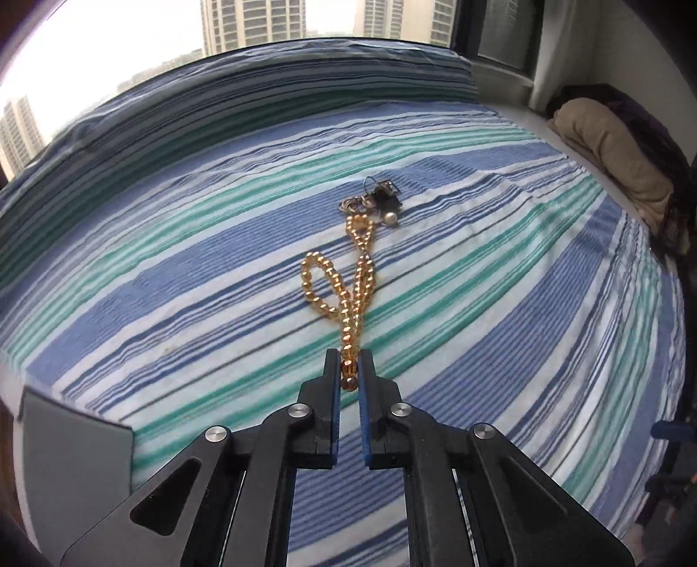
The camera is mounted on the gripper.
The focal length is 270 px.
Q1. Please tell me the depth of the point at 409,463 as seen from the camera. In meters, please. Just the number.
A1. 0.061

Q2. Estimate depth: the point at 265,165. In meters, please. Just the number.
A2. 0.295

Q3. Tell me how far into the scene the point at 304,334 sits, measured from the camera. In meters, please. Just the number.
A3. 0.181

